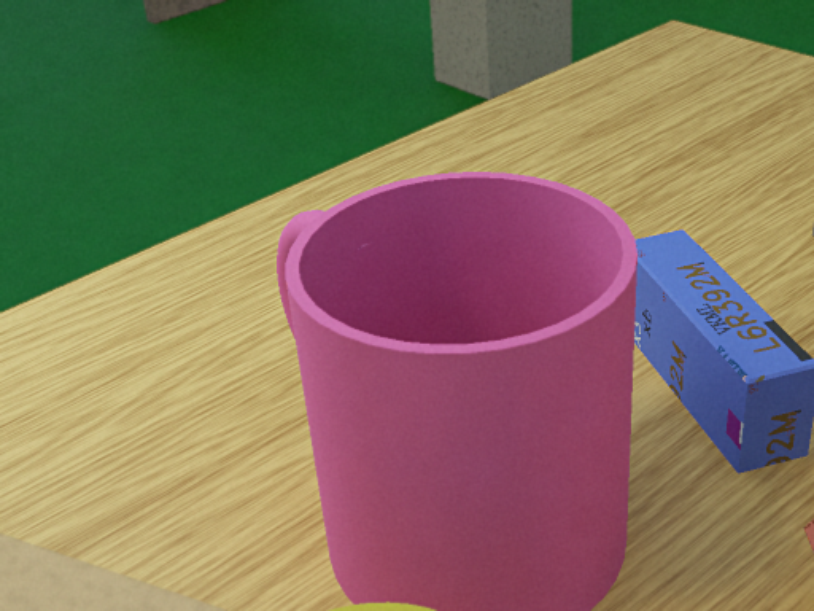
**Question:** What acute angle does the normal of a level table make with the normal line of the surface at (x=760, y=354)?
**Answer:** 0°.

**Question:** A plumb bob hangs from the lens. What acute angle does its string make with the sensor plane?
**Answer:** 33°.

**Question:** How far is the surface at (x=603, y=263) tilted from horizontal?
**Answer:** 90°.

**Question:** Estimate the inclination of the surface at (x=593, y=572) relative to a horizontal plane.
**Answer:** 90°.

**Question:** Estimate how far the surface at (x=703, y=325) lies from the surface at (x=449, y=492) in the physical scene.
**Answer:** 10.9 cm.

